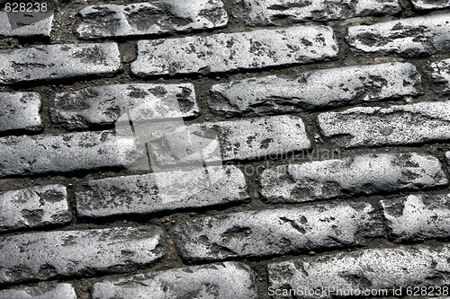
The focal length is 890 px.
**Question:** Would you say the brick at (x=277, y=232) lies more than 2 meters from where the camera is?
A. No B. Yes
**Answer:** A.

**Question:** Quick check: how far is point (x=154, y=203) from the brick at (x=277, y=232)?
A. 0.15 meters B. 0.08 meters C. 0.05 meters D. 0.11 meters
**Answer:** A.

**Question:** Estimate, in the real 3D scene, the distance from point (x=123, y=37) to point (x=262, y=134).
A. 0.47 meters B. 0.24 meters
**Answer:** B.

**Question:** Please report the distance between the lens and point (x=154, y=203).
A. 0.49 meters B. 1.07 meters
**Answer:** B.

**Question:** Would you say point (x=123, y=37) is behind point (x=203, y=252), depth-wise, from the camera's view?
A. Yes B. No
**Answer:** A.

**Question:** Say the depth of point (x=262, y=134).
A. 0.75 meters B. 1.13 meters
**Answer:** B.

